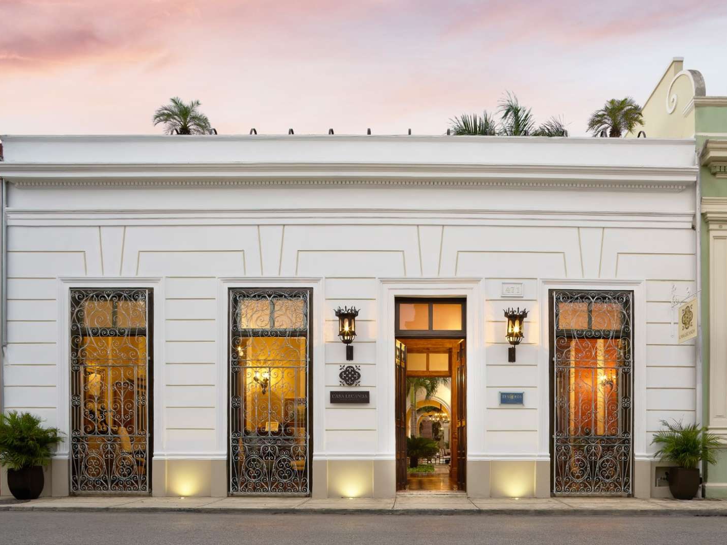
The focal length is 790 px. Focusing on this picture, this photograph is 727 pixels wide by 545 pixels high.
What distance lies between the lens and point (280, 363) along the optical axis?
39.4ft

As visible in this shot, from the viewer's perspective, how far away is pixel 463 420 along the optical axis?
12443mm

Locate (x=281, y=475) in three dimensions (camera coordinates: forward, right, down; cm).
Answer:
(1186, -124, 307)

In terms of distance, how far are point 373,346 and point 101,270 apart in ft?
14.2

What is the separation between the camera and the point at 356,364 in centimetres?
1191

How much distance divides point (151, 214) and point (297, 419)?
3.87 meters

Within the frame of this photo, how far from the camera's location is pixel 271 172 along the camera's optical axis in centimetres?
1199

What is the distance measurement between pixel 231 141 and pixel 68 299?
3.51 metres

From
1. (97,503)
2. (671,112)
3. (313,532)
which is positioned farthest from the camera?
(671,112)

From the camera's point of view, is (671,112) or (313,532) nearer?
(313,532)

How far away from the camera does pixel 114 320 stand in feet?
39.5

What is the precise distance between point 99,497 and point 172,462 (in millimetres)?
1216

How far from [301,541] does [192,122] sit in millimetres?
10304

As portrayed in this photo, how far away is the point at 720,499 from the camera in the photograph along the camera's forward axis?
11647 mm

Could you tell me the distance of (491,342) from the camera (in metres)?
12.0

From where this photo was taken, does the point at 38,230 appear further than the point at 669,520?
Yes

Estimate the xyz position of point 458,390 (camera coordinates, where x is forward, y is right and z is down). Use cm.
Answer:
(1289, 155, 193)

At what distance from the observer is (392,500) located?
11540mm

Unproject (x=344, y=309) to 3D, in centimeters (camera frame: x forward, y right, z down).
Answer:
(1193, -30, 56)

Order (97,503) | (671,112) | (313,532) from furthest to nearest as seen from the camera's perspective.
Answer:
(671,112), (97,503), (313,532)

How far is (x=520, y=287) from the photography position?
12.0m

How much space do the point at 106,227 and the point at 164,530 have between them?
16.4 feet

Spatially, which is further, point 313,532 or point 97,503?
point 97,503
